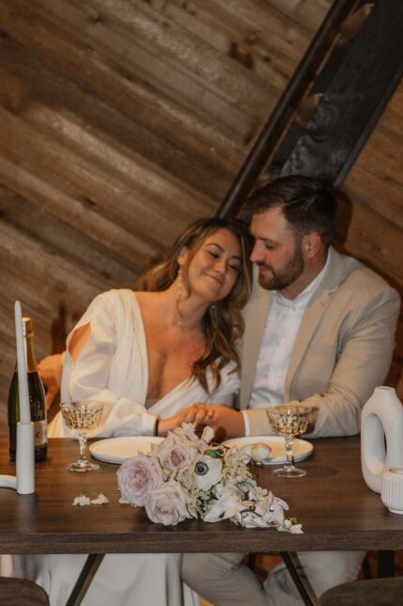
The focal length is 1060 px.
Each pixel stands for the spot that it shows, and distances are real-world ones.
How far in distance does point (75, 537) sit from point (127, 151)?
9.08 feet

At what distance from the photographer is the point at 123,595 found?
2699 millimetres

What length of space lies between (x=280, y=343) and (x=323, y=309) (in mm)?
229

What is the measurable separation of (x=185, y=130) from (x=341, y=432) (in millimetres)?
2048

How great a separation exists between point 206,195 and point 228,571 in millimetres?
2105

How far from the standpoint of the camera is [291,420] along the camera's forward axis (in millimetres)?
2402

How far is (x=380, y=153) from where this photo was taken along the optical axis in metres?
3.87

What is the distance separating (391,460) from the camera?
7.63ft

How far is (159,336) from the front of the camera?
3.44m

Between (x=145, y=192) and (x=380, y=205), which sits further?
(x=145, y=192)

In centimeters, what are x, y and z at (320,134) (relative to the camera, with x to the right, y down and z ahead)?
(43, -61, 385)

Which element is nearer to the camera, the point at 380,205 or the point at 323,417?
the point at 323,417

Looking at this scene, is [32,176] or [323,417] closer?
[323,417]

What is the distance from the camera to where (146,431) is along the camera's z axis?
2.92 m

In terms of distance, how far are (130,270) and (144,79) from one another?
0.82 meters

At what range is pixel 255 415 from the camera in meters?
2.93

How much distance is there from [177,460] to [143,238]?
8.39 ft

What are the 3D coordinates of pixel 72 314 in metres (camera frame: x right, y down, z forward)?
(-0.57, 0.05, 4.70)

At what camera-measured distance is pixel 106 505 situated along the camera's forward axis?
2237mm

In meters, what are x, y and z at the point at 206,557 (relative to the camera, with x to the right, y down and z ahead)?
(0.01, 0.69, 2.87)

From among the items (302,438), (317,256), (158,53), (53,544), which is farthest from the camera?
(158,53)

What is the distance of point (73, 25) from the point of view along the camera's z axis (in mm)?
4473

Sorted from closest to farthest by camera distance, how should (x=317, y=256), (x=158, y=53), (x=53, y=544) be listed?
(x=53, y=544), (x=317, y=256), (x=158, y=53)
